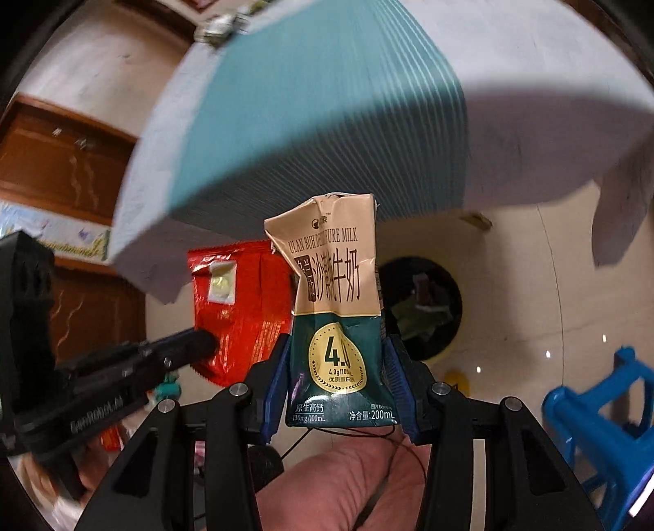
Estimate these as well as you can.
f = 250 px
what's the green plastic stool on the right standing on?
the stool is actually blue, and it's standing on a shiny tiled floor.
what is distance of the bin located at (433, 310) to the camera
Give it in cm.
55.0 cm
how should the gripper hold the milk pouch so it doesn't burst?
gently, without squeezing hard
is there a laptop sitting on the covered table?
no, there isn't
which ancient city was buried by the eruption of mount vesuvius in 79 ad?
pompeii
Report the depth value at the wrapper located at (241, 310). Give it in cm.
14.6 cm
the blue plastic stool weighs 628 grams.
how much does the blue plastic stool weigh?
628 grams
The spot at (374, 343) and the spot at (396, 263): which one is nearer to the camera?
The spot at (374, 343)
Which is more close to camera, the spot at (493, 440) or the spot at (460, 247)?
The spot at (493, 440)
